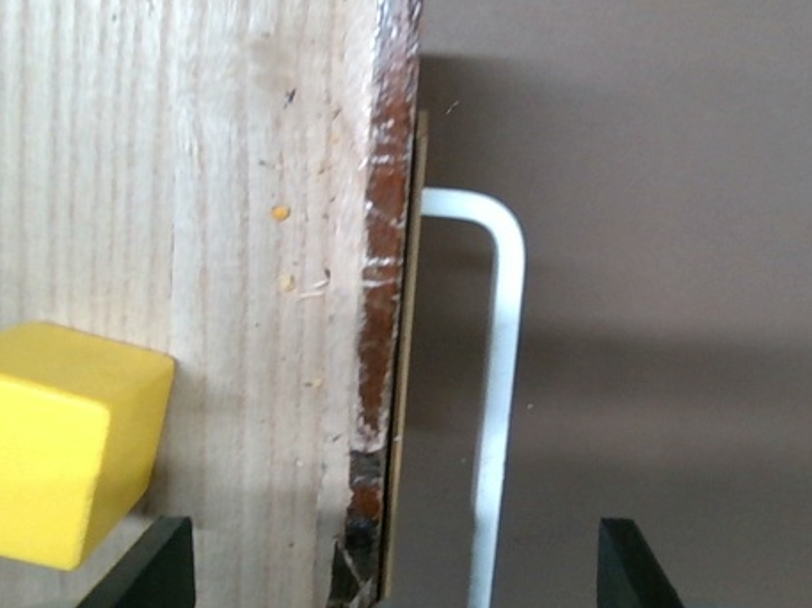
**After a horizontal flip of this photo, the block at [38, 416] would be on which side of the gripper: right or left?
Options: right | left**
right

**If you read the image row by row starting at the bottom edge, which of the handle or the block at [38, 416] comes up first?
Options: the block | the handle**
the block

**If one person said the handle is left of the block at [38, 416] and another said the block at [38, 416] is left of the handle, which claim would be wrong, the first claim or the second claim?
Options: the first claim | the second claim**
the first claim

